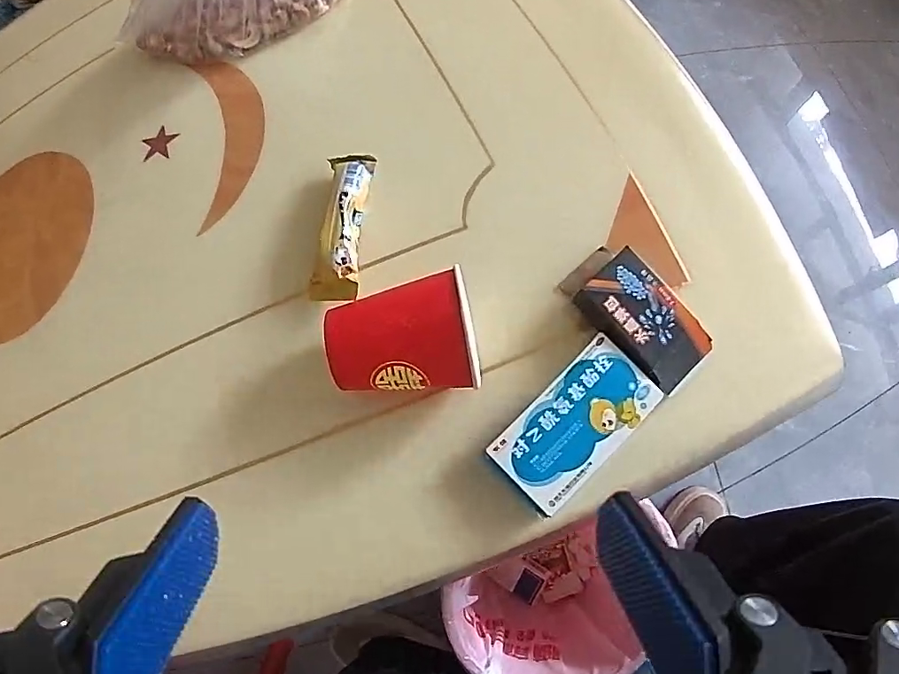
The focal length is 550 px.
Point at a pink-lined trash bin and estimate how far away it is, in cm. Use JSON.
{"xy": [531, 637], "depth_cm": 61.8}
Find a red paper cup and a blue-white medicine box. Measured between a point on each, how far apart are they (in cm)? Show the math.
Red paper cup: pixel (403, 344), depth ≈ 31.1 cm
Blue-white medicine box: pixel (573, 424), depth ≈ 33.1 cm
Gap across the image ≈ 11.7 cm
Depth gap = 33.1 − 31.1 = 2.0 cm
Total distance = √(gap across the image² + depth gap²) = √(11.7² + 2.0²) = 11.9 cm
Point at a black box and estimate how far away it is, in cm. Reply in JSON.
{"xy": [644, 315], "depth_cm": 33.5}
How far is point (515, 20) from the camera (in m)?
0.416
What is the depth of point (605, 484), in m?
0.346
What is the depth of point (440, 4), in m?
0.424
